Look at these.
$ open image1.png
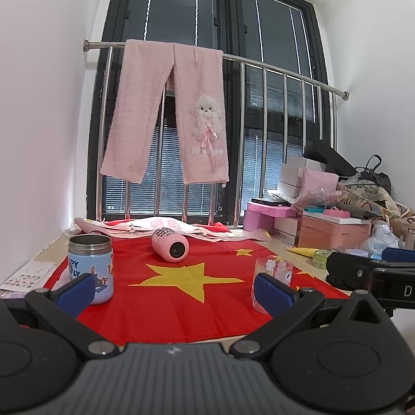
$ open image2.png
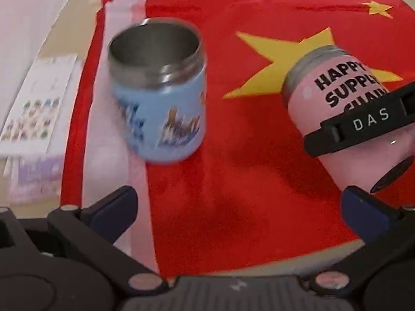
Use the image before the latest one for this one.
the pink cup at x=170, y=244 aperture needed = 3.0in
